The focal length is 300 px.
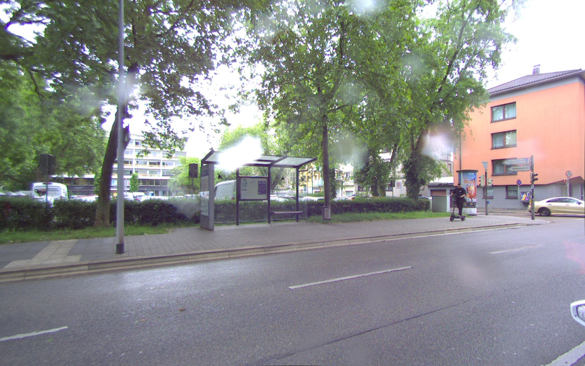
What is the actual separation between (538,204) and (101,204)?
91.8ft

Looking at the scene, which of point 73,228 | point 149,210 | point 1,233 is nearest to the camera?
point 1,233

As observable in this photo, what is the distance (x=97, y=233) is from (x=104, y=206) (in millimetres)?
1925

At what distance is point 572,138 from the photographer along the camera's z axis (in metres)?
26.9

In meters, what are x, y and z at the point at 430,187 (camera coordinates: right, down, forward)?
(17.70, 0.27, 39.09)

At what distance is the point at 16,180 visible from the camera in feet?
222

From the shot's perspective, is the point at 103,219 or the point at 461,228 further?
the point at 461,228

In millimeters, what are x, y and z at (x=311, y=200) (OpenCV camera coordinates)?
(962, 839, 17215)

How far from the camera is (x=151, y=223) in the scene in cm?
1272

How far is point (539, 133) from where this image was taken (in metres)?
28.9

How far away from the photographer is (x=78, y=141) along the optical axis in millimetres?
45747

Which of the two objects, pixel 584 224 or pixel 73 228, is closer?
pixel 73 228

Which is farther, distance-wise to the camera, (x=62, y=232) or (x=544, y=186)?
(x=544, y=186)

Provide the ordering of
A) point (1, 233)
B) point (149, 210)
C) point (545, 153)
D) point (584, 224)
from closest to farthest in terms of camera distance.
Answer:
point (1, 233) → point (149, 210) → point (584, 224) → point (545, 153)

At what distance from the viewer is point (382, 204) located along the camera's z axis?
65.0 ft

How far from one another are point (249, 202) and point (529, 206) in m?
21.7

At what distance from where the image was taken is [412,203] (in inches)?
840

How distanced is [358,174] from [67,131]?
4348cm

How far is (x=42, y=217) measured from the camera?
11.1 metres

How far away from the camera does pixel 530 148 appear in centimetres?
2950

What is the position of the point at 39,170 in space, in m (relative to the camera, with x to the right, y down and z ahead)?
(-10.00, -0.58, 11.75)

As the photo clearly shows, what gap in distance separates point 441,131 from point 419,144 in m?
3.17

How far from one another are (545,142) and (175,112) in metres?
32.7
